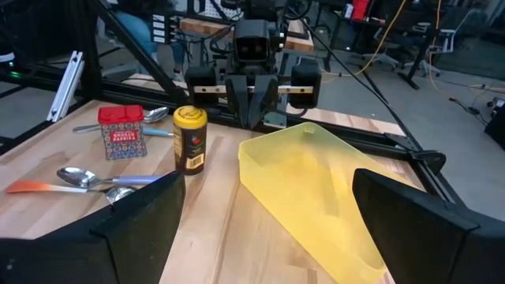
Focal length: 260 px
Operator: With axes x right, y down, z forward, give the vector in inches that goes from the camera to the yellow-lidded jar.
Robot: (-3.5, -1.3, 14.6)
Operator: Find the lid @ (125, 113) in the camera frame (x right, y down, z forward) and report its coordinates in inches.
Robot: (-7.9, -1.6, 16.0)
